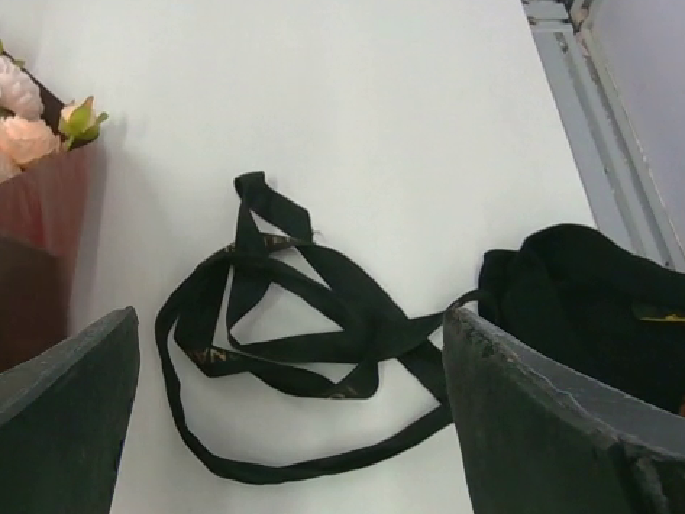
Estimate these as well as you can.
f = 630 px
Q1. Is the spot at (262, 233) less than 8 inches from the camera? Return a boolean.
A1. False

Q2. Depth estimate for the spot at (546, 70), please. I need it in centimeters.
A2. 55.6 centimeters.

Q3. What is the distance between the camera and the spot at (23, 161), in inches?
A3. 15.8 inches.

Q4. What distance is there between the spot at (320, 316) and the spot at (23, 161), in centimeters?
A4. 22.4 centimeters.

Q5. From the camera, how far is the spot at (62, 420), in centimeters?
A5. 9.7 centimeters.

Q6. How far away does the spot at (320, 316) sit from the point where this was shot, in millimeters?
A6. 397 millimeters.

